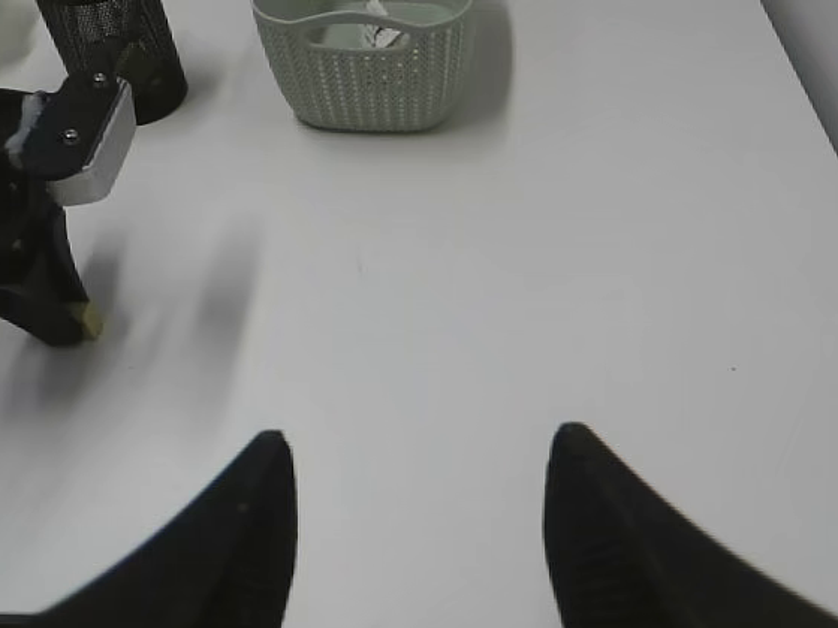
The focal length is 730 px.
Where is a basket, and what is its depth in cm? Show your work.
Pixel: (340, 82)
Edges: (271, 65), (469, 65)
Size in pixels = 469 - 271 = 198 px
Actual size ≈ 13.2 cm
Depth = focal length * actual size / size in pixels = 730 * 13.2 / 198 = 48.7 cm
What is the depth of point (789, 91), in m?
0.541
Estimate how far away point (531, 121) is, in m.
0.529
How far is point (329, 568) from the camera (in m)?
0.335
